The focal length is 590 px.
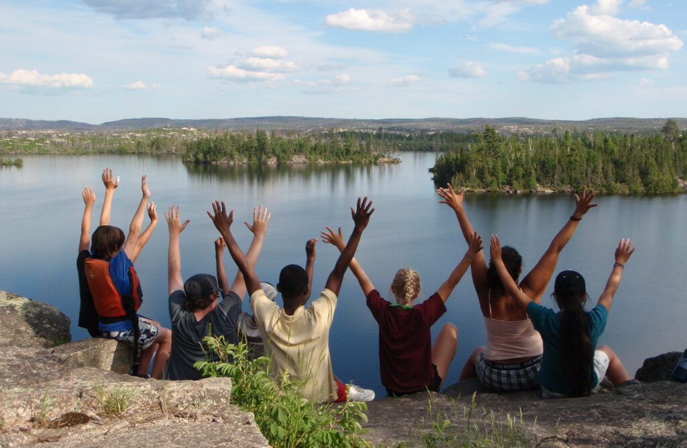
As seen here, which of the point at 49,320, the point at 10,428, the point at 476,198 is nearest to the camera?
the point at 10,428

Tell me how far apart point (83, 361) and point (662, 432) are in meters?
3.20

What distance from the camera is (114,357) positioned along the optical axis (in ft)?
12.9

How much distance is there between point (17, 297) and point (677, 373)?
4.45 m

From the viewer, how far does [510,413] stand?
323 centimetres

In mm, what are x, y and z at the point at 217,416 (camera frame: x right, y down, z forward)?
(-505, 768, 2373)

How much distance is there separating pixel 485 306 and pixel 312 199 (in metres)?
32.1

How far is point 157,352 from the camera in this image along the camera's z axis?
4.29 metres

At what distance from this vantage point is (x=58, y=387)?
2.56 metres

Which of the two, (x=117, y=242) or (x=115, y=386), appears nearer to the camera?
(x=115, y=386)

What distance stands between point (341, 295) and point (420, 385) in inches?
383

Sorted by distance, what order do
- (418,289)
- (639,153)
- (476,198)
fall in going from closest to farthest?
1. (418,289)
2. (476,198)
3. (639,153)

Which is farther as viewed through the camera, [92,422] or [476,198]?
[476,198]

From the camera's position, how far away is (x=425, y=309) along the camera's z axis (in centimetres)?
343

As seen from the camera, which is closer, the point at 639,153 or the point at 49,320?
the point at 49,320

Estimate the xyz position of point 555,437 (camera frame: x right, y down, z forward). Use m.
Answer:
(0.92, 0.93, 2.58)

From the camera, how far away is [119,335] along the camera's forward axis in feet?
12.8

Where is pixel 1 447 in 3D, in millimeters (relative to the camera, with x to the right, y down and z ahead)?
(-1224, 800, 2129)

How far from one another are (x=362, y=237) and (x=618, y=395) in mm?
19416

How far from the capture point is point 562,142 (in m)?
59.8

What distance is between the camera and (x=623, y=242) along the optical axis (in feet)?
12.2

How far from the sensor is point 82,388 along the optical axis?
2529 millimetres

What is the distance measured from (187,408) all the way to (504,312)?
2106mm
